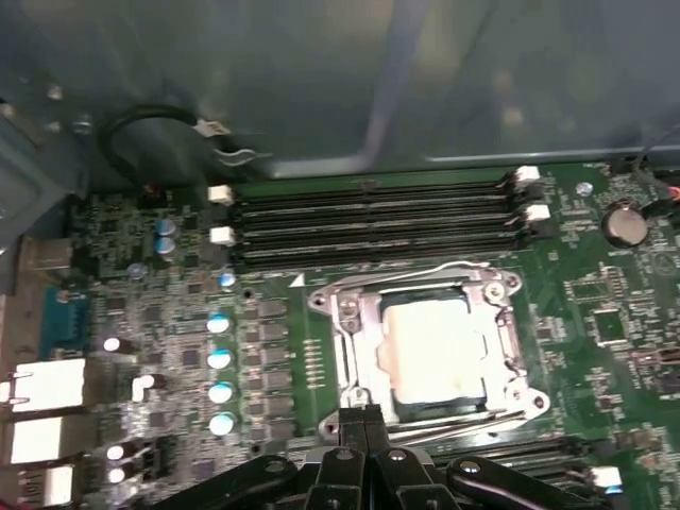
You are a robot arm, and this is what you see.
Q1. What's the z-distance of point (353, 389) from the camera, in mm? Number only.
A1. 182

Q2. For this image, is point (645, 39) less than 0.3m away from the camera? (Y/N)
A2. Y

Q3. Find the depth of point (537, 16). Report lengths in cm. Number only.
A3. 13.0

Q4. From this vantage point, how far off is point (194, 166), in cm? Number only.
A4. 19.4

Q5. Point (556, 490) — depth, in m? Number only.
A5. 0.094

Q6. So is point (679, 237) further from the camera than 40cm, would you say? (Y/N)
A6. N

